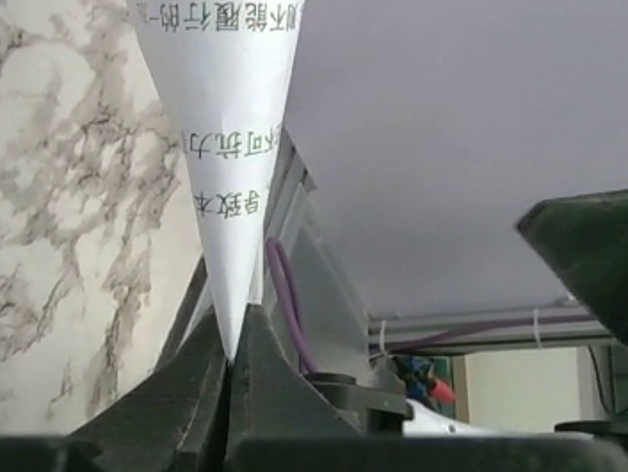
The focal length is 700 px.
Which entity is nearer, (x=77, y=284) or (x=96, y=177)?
(x=77, y=284)

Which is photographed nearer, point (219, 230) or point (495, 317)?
point (219, 230)

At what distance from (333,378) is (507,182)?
31.0 cm

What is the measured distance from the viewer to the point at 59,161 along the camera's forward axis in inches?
15.64

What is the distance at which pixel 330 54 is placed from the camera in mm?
579

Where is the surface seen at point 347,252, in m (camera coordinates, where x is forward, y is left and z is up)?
(0.755, -0.035, -0.017)

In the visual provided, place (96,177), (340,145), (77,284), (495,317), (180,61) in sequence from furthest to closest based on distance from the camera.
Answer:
(495,317) → (340,145) → (96,177) → (77,284) → (180,61)

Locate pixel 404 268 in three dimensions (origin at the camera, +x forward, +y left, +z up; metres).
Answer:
(0.757, -0.096, -0.034)

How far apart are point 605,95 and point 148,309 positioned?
0.39 m

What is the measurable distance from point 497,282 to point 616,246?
518 millimetres

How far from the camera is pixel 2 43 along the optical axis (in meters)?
0.37

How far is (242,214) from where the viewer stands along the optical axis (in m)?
0.10

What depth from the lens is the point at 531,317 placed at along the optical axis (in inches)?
29.70

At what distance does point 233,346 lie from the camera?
114 millimetres

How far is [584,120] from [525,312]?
9.84 inches

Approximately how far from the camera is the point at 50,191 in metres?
0.39

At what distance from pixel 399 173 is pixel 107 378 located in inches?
13.99

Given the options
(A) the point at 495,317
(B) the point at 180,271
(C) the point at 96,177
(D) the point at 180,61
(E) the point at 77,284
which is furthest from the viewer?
(A) the point at 495,317

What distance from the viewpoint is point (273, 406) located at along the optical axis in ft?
0.29

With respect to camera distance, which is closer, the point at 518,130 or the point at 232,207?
the point at 232,207

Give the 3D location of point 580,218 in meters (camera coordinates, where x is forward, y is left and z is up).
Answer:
(0.230, -0.086, 0.006)

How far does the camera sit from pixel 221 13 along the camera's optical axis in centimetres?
9.2

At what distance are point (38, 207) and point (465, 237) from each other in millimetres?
451
